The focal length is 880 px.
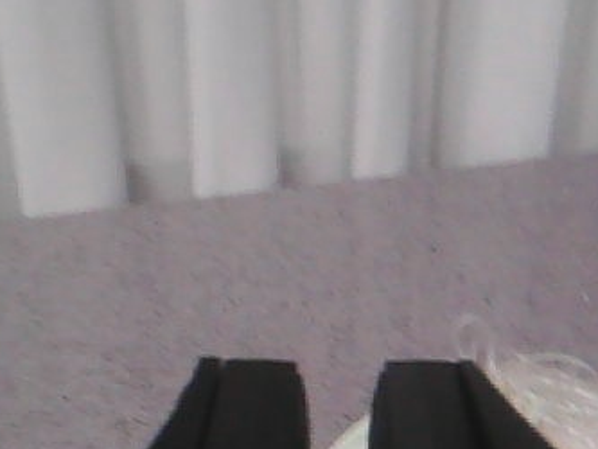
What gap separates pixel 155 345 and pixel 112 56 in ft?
0.821

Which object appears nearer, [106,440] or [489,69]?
[106,440]

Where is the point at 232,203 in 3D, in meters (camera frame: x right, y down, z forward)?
(-0.055, -0.017, 0.737)

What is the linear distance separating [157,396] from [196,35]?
0.930 ft

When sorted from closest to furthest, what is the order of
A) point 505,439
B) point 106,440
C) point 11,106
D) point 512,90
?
1. point 505,439
2. point 106,440
3. point 11,106
4. point 512,90

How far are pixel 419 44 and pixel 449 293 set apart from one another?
228 mm

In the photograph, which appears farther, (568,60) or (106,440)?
(568,60)

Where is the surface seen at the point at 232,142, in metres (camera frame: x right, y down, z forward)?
(-0.055, -0.068, 0.733)

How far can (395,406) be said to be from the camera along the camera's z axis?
4.14 inches

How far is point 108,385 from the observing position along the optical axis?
549mm

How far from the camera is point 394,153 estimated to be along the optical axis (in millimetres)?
759

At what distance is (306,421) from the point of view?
104 millimetres

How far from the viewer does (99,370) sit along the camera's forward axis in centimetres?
56.1

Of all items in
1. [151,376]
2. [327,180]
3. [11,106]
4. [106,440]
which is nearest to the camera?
[106,440]

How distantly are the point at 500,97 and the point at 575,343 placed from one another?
24.9 centimetres

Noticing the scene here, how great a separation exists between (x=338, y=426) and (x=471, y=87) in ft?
1.139

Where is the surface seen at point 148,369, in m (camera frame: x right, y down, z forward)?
(-0.094, 0.091, 0.560)

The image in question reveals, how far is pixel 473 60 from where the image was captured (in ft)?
2.370

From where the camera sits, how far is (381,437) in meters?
0.103

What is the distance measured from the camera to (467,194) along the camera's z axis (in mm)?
736

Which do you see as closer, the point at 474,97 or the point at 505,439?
the point at 505,439

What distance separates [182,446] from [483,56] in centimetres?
66.5

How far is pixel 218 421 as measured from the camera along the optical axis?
0.099m
